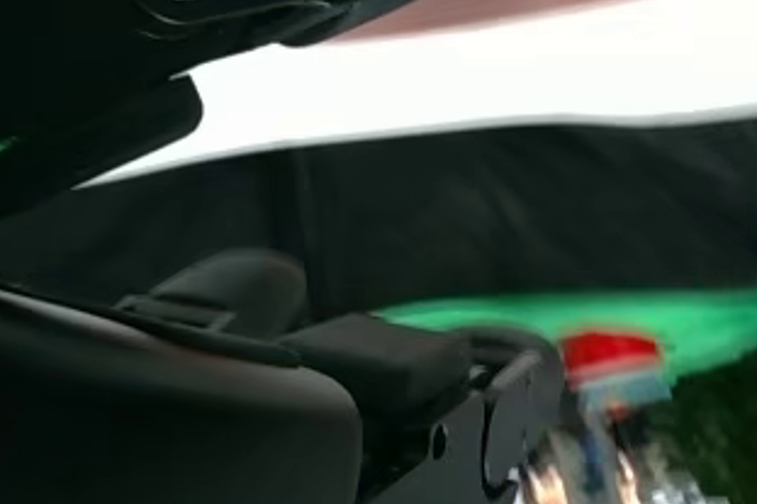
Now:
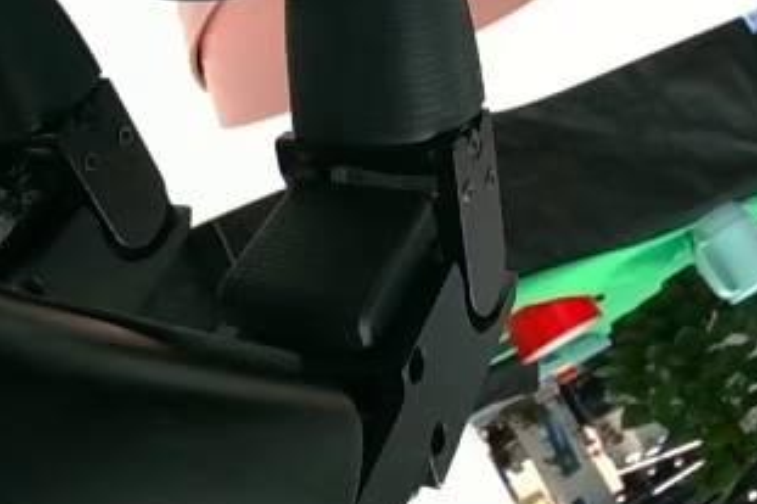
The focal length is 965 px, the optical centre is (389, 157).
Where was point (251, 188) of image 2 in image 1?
[329, 124]
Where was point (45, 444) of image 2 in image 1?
on the gripper
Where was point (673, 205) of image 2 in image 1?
out of view
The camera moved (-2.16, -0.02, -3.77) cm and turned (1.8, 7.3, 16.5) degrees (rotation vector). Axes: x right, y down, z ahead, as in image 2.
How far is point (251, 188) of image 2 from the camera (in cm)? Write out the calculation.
Match in image 1: (329, 124)
Lens distortion: small
Without the rotation = (329, 124) rotated by (-1.8, -7.3, -16.5) degrees = (203, 190)
Disparity in x = 203 - 251 = -48 px
Pixels from centre = 203 - 389 = -186 px
Depth = (focal length * move right - pixels from centre * move ahead) / disparity = (965 * (-2.16) - (-186) * (-3.77)) / (-48) = (-2084.4 - 701.22) / (-48) = -2785.62 / (-48) = 58.0 cm
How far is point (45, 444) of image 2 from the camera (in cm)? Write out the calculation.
Match in image 1: it moves with the camera, so can't triangulate
Estimated depth ~ 6.2 cm
